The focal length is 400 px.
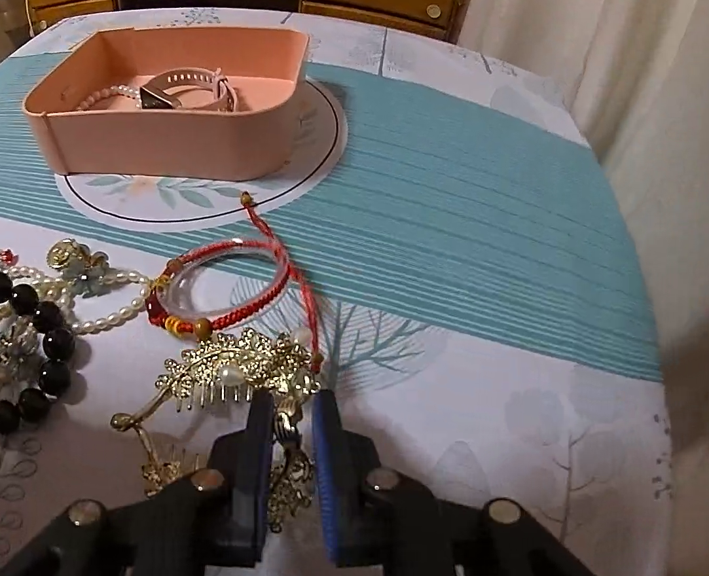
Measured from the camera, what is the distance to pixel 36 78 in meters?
0.265

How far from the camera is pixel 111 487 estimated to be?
4.74 inches

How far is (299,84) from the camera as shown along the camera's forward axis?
20.8 cm

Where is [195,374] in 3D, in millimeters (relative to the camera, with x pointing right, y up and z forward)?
(-55, -30, 129)

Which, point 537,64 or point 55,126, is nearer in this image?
point 55,126

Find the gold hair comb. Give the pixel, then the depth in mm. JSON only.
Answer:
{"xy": [237, 363], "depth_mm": 131}

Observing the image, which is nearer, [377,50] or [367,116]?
[367,116]

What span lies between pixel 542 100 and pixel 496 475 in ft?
1.231

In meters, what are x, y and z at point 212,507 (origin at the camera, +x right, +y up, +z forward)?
(-0.027, -0.044, 0.067)

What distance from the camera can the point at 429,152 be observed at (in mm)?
262

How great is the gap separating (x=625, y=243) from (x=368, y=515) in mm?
291

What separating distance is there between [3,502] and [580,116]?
0.550 m

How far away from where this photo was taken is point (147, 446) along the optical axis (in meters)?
0.129

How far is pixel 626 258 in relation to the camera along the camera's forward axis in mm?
249

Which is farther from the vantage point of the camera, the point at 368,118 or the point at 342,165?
the point at 368,118

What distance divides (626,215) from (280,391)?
31.3 centimetres

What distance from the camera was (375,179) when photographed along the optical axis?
236 millimetres

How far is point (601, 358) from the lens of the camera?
197 millimetres
